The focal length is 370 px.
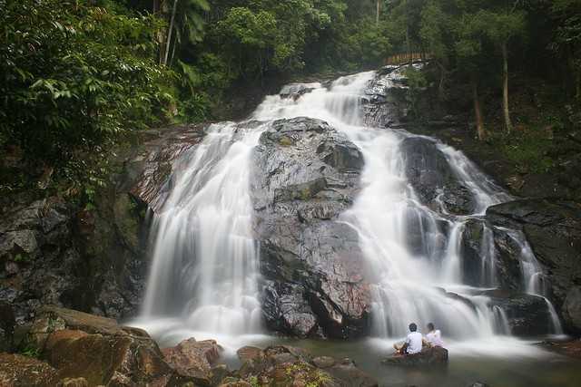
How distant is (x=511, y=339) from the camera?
8414 millimetres

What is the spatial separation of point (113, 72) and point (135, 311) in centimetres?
679

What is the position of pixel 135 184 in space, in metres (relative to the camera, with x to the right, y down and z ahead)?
(-4.90, -0.29, 11.84)

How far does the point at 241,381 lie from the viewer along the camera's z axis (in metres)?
5.46

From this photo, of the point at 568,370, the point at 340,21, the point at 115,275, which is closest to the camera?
the point at 568,370

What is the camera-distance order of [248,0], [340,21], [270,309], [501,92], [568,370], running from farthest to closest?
[340,21] → [248,0] → [501,92] → [270,309] → [568,370]

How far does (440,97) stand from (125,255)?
54.0 ft

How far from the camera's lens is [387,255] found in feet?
34.0

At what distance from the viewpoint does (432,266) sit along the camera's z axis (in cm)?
1070

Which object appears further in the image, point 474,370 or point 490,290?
point 490,290

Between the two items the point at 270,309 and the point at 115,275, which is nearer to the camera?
the point at 270,309

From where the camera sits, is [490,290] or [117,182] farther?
[117,182]

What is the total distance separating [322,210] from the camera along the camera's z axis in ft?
36.3

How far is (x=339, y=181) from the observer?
41.9ft

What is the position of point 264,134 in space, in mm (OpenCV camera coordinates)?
(-1014, -2314, 14680)

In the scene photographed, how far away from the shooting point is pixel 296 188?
11805 millimetres

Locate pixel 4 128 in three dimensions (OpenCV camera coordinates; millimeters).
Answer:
(-4112, -938, 5375)

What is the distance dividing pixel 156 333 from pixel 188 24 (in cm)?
1673

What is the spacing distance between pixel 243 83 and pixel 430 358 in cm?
2073

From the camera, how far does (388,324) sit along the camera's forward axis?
28.4 feet

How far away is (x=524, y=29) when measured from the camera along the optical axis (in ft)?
48.2

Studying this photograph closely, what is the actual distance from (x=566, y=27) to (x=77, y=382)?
1575cm

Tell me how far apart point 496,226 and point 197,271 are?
8654 mm
